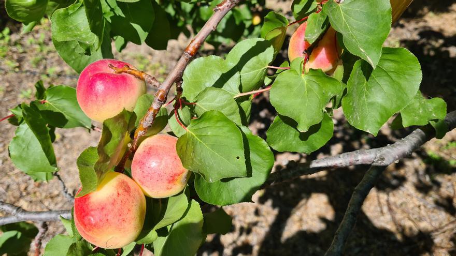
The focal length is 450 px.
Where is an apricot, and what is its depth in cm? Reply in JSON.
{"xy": [111, 212], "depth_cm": 29.8}
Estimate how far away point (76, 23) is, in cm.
35.9
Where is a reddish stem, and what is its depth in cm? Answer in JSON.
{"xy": [253, 92], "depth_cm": 34.0}
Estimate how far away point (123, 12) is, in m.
0.398
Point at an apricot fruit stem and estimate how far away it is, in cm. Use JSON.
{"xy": [136, 74], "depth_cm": 32.7}
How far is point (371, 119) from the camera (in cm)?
31.6
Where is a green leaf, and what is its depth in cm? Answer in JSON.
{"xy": [381, 89], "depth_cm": 31.6}
